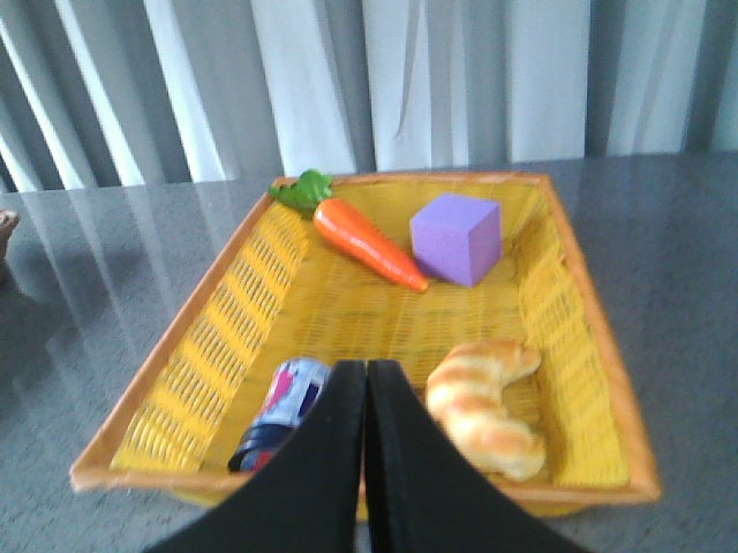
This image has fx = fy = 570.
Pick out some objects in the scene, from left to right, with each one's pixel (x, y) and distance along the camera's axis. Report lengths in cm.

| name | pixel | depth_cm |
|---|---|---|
| yellow tray | [277, 292] | 52.0 |
| blue can | [298, 383] | 36.4 |
| orange carrot | [338, 221] | 54.3 |
| purple cube | [456, 237] | 48.8 |
| croissant | [464, 394] | 35.7 |

